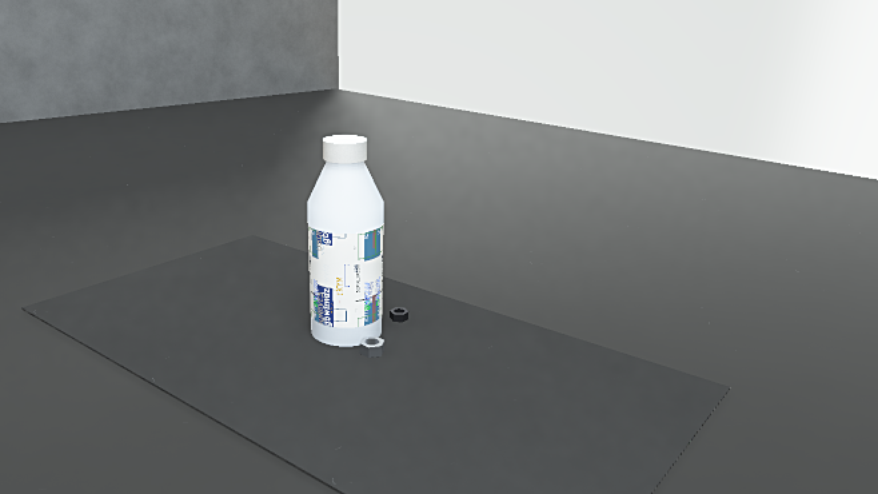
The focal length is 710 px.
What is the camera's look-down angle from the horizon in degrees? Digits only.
19
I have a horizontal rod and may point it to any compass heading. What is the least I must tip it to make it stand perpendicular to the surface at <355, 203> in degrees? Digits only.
26
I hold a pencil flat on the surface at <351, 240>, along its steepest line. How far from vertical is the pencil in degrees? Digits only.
0
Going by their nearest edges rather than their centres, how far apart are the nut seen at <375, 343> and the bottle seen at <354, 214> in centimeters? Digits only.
0.5
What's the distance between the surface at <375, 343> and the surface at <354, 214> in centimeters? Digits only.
9.6
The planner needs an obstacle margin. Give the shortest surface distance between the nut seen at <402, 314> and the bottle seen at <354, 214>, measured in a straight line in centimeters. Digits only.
1.2
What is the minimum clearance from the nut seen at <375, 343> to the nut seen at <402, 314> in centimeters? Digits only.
4.4
